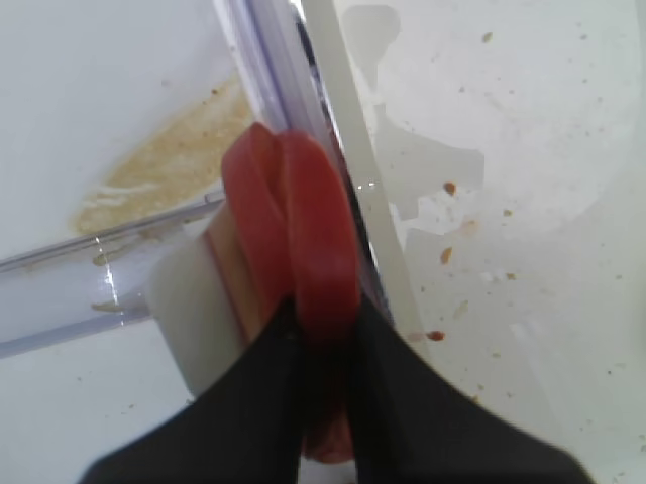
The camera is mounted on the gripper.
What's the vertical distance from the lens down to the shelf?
6.1 inches
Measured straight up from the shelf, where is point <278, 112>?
0.0 inches
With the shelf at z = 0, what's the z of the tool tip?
2.0 inches
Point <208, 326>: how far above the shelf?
2.1 inches
